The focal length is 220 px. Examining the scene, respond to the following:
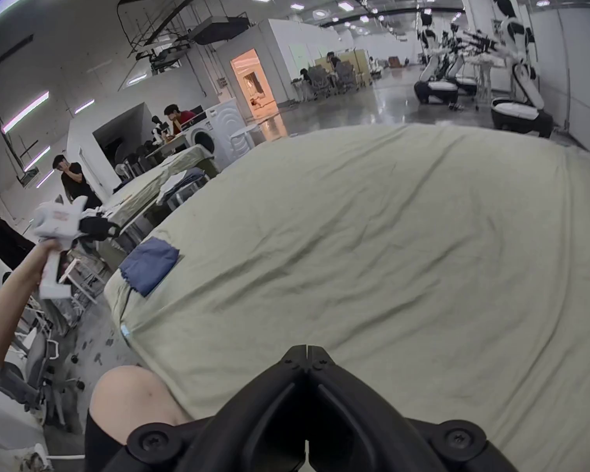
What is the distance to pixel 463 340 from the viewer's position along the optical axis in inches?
7.73

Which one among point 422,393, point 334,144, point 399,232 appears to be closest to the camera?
point 422,393

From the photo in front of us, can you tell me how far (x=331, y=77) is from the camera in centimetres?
559.2

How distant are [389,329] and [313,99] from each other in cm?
747.9

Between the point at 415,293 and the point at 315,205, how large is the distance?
31.8 cm

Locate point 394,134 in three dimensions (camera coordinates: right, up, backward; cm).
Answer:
(38.1, 40.5, -76.0)

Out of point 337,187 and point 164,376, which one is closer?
point 164,376

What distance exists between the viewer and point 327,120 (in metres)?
3.60

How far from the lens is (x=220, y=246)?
53.0 cm

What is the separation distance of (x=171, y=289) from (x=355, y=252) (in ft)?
1.38

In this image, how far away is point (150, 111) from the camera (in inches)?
207.81

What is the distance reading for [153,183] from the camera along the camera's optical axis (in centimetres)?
147.9

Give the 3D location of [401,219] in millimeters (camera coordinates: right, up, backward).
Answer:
(203, 35, -393)

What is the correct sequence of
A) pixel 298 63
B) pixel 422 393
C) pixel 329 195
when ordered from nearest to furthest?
pixel 422 393
pixel 329 195
pixel 298 63

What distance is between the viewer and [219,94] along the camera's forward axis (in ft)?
21.38

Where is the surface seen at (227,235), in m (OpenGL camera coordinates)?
(-0.172, 0.002, -0.554)

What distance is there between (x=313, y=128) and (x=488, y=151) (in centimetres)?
333.1

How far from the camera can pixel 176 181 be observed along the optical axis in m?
1.31

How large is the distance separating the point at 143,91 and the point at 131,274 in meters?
7.70

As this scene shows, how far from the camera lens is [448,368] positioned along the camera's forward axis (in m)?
0.18

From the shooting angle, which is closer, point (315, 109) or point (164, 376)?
point (164, 376)

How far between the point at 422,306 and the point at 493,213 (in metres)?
0.27

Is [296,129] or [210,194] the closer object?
[210,194]
